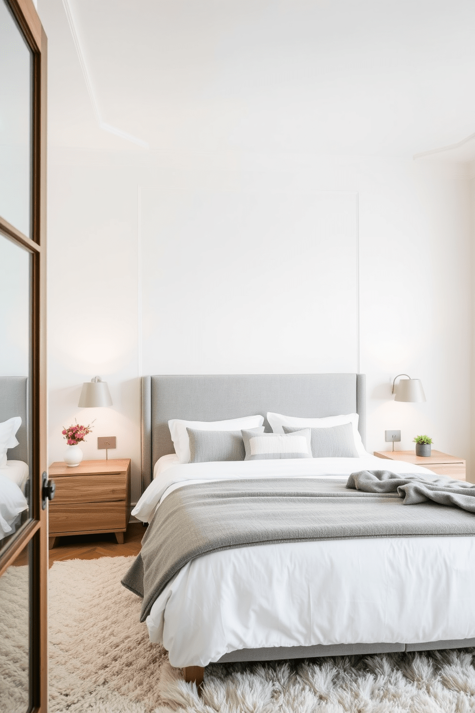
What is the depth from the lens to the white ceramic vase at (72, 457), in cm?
359.6
